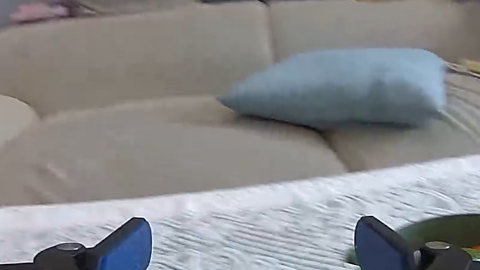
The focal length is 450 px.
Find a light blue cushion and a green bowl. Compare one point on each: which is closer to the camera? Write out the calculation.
Light blue cushion: pixel (321, 89), depth ≈ 87.4 cm
Green bowl: pixel (462, 231), depth ≈ 35.2 cm
Compare the depths: 35.2 < 87.4
Closer: green bowl
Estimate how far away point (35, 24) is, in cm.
136.0
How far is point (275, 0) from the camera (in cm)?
142.7
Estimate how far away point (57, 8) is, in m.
1.377
